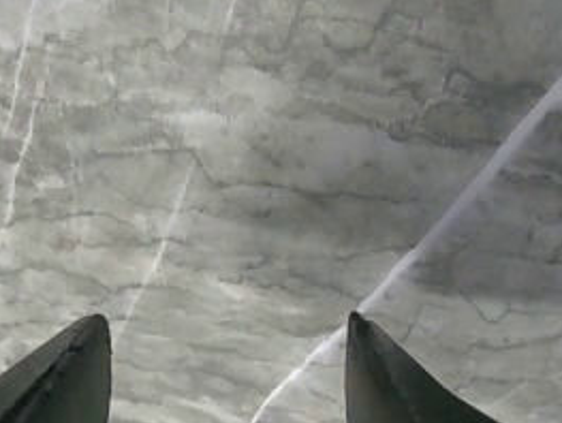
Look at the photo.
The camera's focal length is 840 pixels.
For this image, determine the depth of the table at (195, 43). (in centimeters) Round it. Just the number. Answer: 14
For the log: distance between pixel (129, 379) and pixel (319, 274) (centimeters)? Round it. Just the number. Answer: 7
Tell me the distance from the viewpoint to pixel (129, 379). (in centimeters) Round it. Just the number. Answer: 21
